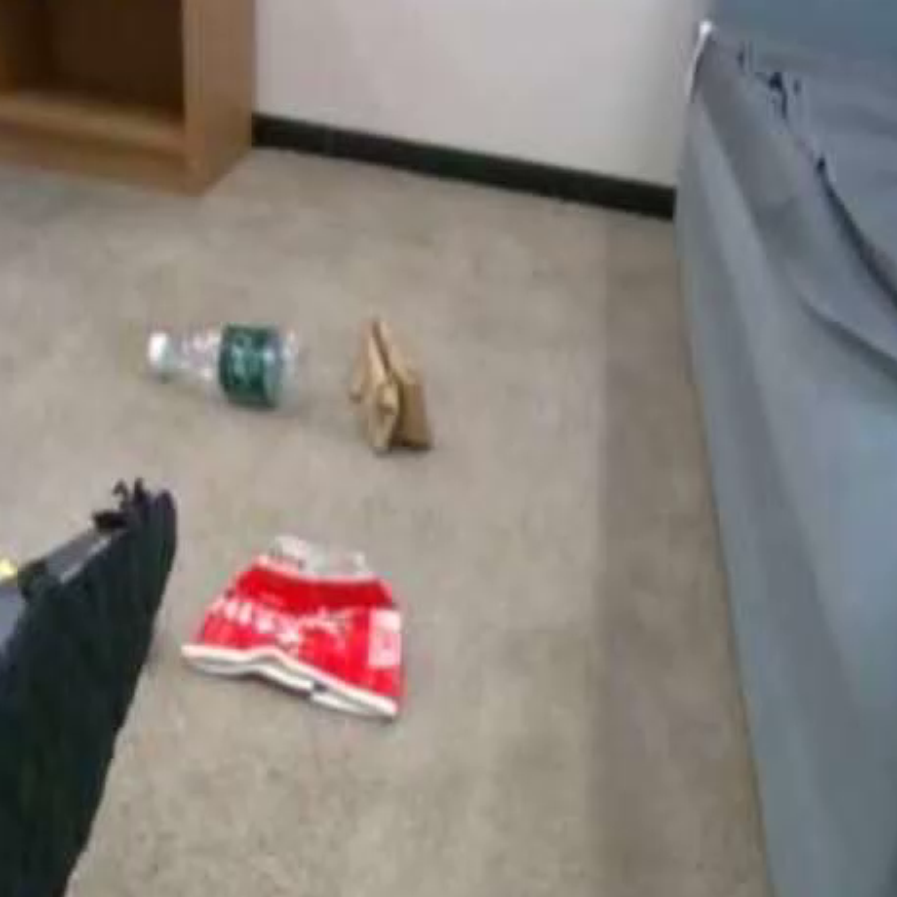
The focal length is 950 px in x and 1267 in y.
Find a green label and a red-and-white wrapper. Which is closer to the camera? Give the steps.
Green label: pixel (248, 346), depth ≈ 102.3 cm
Red-and-white wrapper: pixel (307, 619), depth ≈ 75.0 cm
Depths: 75.0 < 102.3
Answer: red-and-white wrapper
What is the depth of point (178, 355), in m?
1.05
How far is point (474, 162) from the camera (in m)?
1.83
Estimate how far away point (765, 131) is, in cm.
85.1
